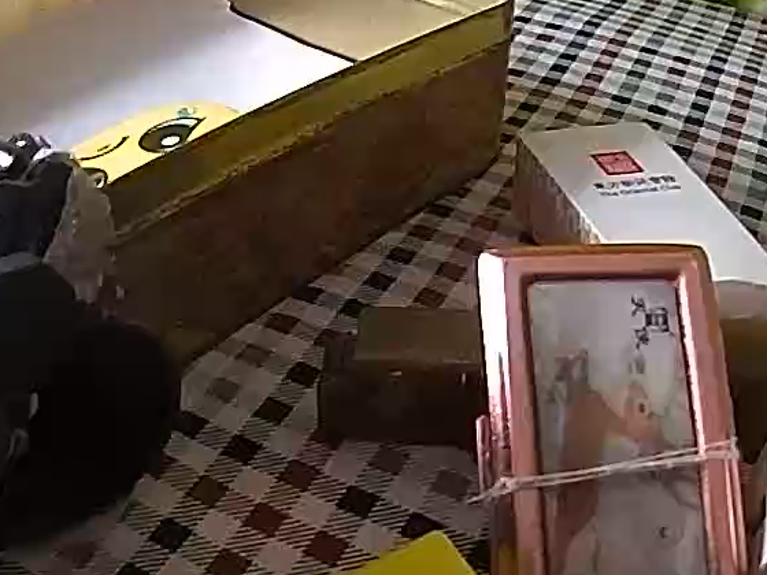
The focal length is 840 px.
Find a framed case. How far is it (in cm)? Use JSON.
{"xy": [603, 341], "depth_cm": 13.8}
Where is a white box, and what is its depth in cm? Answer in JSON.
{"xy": [610, 181], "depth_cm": 20.0}
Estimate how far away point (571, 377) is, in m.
0.137
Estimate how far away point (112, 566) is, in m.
0.149
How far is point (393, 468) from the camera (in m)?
0.168
